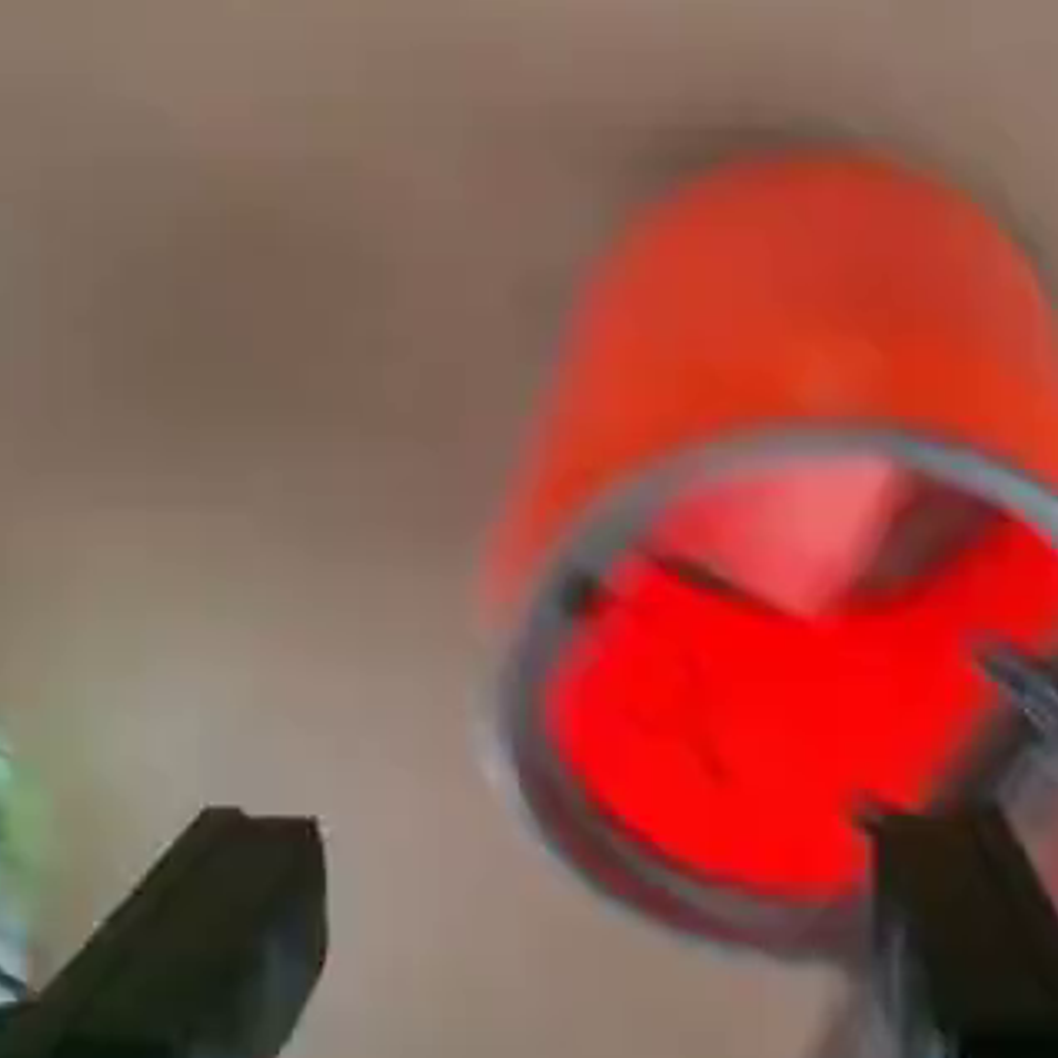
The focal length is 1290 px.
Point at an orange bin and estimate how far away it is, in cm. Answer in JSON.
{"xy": [830, 563], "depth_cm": 49.8}
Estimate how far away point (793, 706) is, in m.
0.452
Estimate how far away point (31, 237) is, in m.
0.486
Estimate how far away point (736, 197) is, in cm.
41.0
